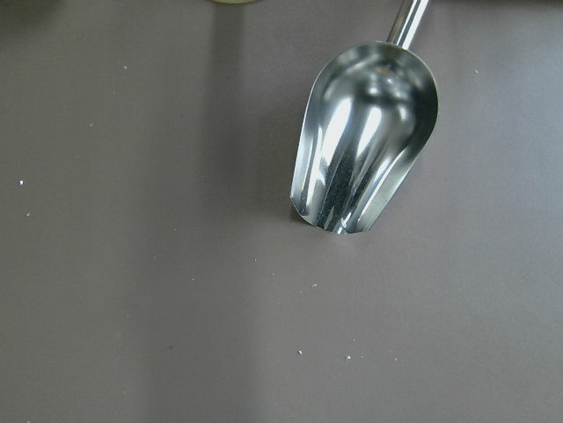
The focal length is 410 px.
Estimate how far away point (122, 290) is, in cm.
33.8
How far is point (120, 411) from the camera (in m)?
0.331
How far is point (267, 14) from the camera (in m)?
0.353
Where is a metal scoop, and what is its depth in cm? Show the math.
Pixel: (365, 172)
Edges: (308, 98), (433, 129)
Size in pixels = √((433 - 308)² + (129 - 98)²) = 129 px
Physical size ≈ 9.7 cm
Distance from the camera = focal length · physical size / size in pixels = 410 · 9.7 / 129 = 30.8 cm
